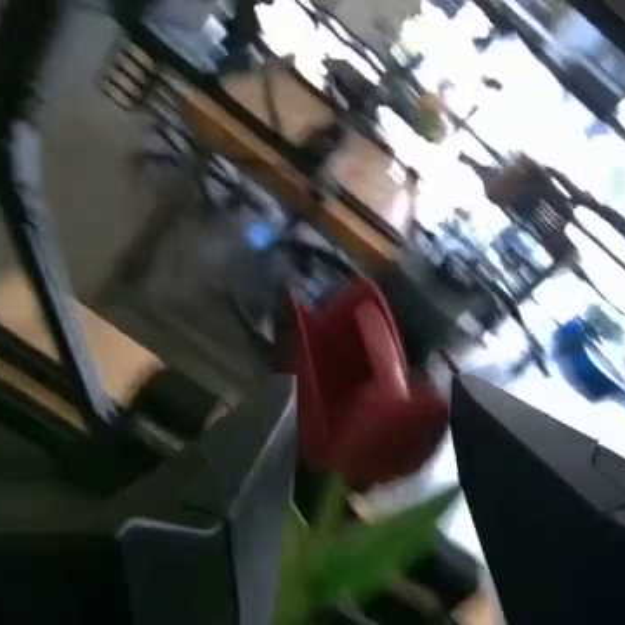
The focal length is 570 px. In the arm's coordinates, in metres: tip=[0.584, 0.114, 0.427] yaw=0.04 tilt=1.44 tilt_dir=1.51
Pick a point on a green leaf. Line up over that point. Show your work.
Green leaf: at (361, 561)
Going straight down, the gripper lands: below the image
Gap right in the image ~ 0.083 m
Gap up in the image ~ 0.062 m
Image right, in the arm's axes = (cos(yaw), sin(yaw)) = (cos(0.04), sin(0.04)) = (0.999, 0.040)
Image up, in the arm's axes = (-sin(yaw), cos(yaw)) = (-0.040, 0.999)
Move = gap right * image right + gap up * image up = 0.083 * (0.999, 0.040) + 0.062 * (-0.040, 0.999) = (0.080, 0.065) m
Target = tip + move = (0.584, 0.114) + (0.080, 0.065) = (0.664, 0.179) m
Distance to move = sqrt(0.080**2 + 0.065**2) = 0.103 m
Lined up before the move (within 0.02 m)? 0.103 >= 0.02, so no
